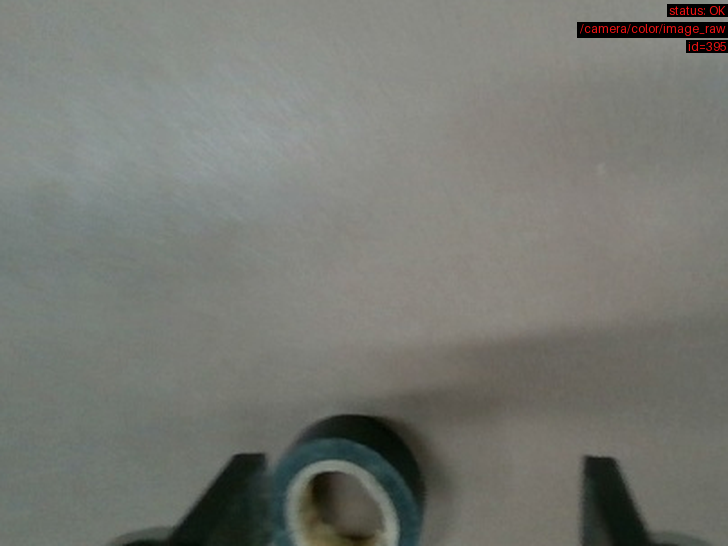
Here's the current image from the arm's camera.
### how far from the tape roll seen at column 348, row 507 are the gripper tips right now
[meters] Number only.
0.076

